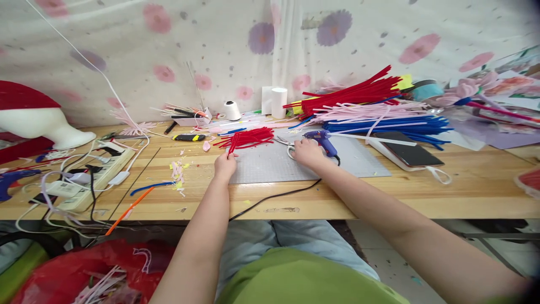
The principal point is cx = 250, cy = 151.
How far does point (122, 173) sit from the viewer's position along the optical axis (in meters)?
0.447

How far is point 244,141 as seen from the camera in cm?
48.7

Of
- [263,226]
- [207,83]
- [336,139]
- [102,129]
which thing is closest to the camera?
[263,226]

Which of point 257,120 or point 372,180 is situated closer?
point 372,180

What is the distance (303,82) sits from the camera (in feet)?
1.781

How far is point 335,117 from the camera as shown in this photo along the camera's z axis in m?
0.477

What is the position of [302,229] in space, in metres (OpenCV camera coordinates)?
(0.138, 0.276, 0.357)

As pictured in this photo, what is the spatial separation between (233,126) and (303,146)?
33.8cm

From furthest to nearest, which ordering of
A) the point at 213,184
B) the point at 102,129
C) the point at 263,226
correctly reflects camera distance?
the point at 102,129, the point at 263,226, the point at 213,184

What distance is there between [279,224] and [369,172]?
1.066 ft

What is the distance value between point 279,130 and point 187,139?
1.238 feet

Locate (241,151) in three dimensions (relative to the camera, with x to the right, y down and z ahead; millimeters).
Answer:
(-30, -3, 469)

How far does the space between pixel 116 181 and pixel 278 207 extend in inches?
19.85

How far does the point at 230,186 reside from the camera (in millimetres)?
371

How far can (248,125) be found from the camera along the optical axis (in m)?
0.577

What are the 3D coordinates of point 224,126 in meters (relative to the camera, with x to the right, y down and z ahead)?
(-0.117, -0.153, 0.596)

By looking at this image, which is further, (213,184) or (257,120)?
(257,120)

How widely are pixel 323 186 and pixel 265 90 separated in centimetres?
51.6

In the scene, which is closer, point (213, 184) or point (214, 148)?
point (213, 184)

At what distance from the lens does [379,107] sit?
18.09 inches

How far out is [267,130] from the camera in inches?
19.83

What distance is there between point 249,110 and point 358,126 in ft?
1.469

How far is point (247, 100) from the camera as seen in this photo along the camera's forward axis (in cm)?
62.1
